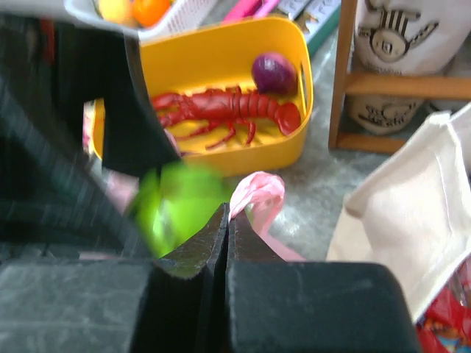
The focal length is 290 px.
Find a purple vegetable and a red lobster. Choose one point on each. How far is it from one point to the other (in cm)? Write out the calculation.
Purple vegetable: pixel (274, 72), depth: about 43.7 cm
Red lobster: pixel (221, 111), depth: about 43.8 cm
Offset across the image: about 10.0 cm
Depth offset = 43.8 - 43.7 = 0.1 cm
Straight-line distance = sqrt(offset across the image^2 + depth offset^2) = sqrt(10.0^2 + 0.1^2) = 10.0 cm
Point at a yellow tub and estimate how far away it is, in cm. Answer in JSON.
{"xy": [221, 45], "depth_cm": 45.3}
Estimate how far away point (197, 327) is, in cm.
6.0
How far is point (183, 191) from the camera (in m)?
0.181
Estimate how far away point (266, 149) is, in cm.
35.9
